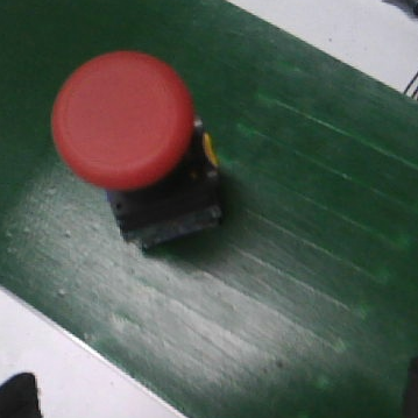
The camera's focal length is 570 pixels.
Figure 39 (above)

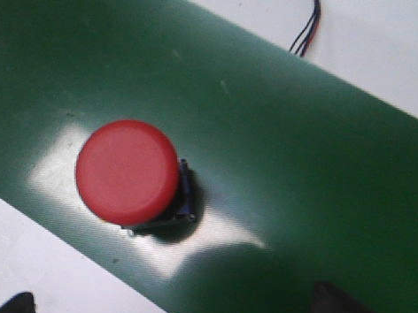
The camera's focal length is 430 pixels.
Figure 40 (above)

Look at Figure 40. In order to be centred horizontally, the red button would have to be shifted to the right.
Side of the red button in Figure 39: left.
